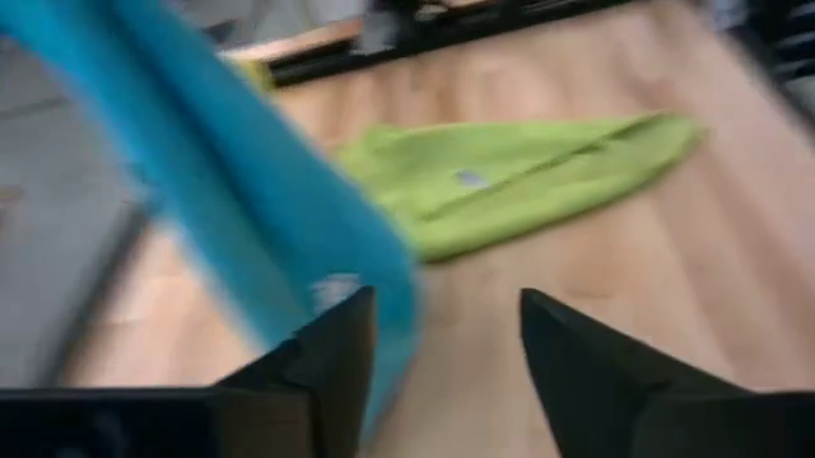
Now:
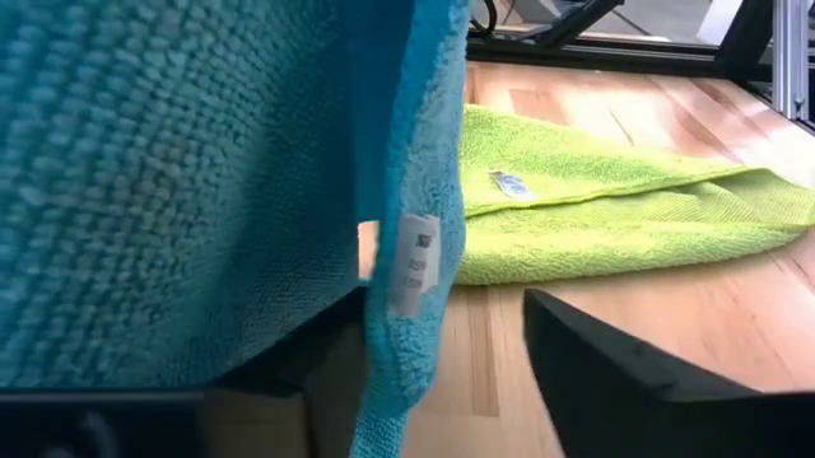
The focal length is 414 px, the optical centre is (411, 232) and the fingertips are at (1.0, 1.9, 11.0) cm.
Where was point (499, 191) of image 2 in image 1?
[460, 186]
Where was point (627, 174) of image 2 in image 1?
[551, 148]
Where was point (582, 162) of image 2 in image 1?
[519, 147]
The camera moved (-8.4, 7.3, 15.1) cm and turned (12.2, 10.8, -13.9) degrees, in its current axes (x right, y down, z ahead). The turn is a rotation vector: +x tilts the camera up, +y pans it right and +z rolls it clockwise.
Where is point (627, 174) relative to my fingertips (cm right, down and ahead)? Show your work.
Same point in image 1: (551, 148)
Lens distortion: small
With the camera's turn undone = (551, 148) rotated by (-12.2, -10.8, 13.9) degrees = (472, 263)
Disparity in x = 472 - 627 = -155 px
Pixels from centre = 472 - 411 = 61 px
Depth = (focal length * move right - pixels from centre * move ahead) / disparity = (414 * (-8.4) - 61 * 15.1) / (-155) = (-3477.6 - 921.1) / (-155) = -4398.7 / (-155) = 28.4 cm
Right of the camera = (x - centre x) * depth / focal length = (627 - 411) * 28.4 / 414 = 14.8 cm
Down from the camera = (y - centre y) * depth / focal length = (174 - 232) * 28.4 / 414 = -4.0 cm
From the fingertips = (right, down, depth) - fingertips = (14.8, -4.0, 28.4) - (1.0, 1.9, 11.0) = (13.8, -5.9, 17.4) cm
Between the fingers? no
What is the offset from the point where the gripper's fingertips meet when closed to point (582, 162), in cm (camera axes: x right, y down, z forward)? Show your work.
Same point in image 1: (519, 147)
Lens distortion: small
With the camera's turn undone = (519, 147) rotated by (-12.2, -10.8, 13.9) degrees = (444, 255)
Disparity in x = 444 - 582 = -138 px
Pixels from centre = 444 - 411 = 33 px
Depth = (focal length * move right - pixels from centre * move ahead) / disparity = (414 * (-8.4) - 33 * 15.1) / (-138) = (-3477.6 - 498.3) / (-138) = -3975.9 / (-138) = 28.8 cm
Right of the camera ≈ 12.0 cm
Down from the camera ≈ -5.0 cm
From the fingertips = (right, down, depth) - fingertips = (12.0, -5.0, 28.8) - (1.0, 1.9, 11.0) = (11.0, -6.9, 17.8) cm
Between the fingers? no
